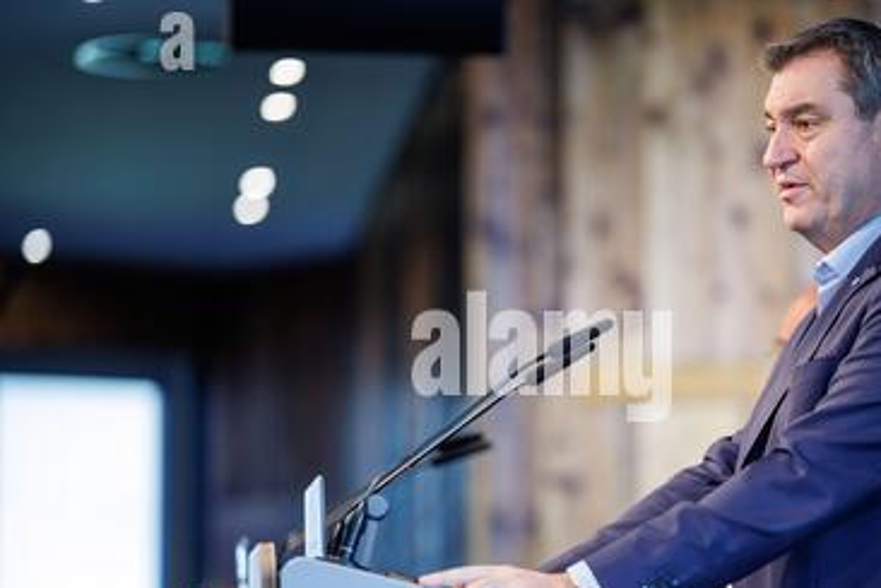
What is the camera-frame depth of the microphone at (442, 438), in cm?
444.9
